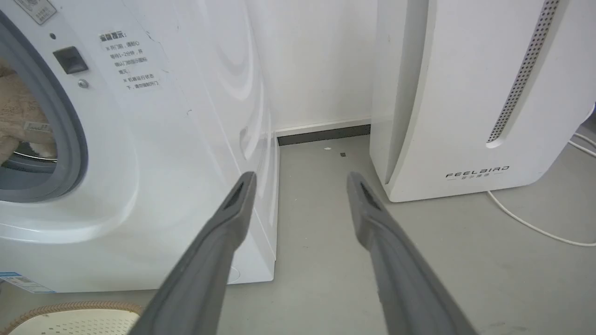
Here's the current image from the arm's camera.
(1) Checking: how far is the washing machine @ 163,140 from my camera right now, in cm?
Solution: Around 23.8 centimeters.
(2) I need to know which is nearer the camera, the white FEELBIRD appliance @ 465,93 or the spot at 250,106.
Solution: The white FEELBIRD appliance @ 465,93.
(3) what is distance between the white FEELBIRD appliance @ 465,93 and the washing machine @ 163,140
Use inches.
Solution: Around 17.8 inches.
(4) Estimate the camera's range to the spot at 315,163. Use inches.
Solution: Around 30.7 inches.
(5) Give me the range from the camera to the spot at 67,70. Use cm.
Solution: Around 20.7 centimeters.
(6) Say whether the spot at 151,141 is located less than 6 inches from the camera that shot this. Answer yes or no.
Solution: No.
